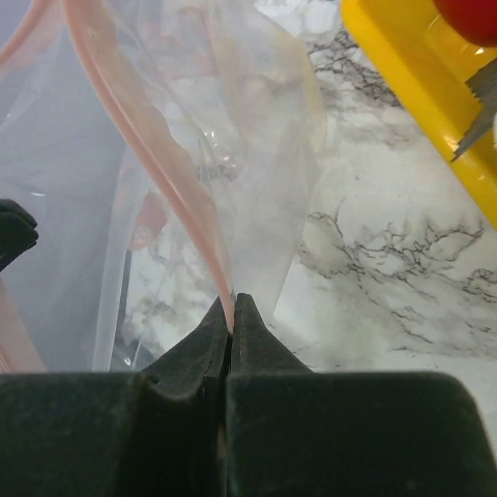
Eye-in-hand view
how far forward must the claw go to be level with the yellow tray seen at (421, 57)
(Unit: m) The yellow tray seen at (421, 57) lies ahead of the gripper tips, along the gripper axis, by 0.123 metres.
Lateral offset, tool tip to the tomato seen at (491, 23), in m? Measured left/right from the fingertips, the tomato seen at (491, 23) sits 0.099 metres right.
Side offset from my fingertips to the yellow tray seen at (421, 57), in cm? I need to move sideways to line up with the yellow tray seen at (421, 57), and the move is 9.2 centimetres right.
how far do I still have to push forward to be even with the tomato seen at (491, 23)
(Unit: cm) Along the gripper's pointing direction, the tomato seen at (491, 23) lies ahead of the fingertips by 8.6 centimetres.
